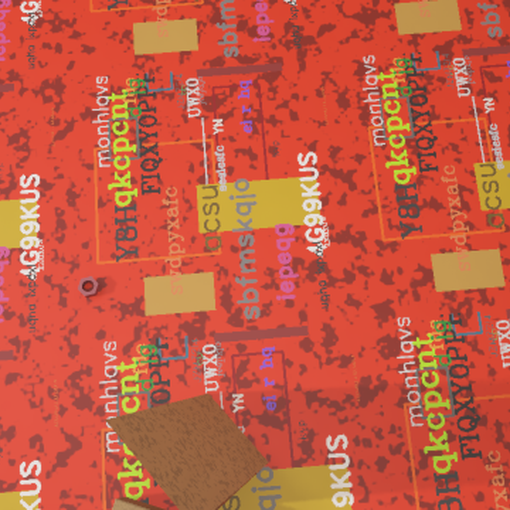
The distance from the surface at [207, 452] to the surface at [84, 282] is 17.6cm.
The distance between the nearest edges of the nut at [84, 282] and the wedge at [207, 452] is 10.4cm.
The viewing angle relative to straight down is 16 deg.
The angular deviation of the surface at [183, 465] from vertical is 14 deg.
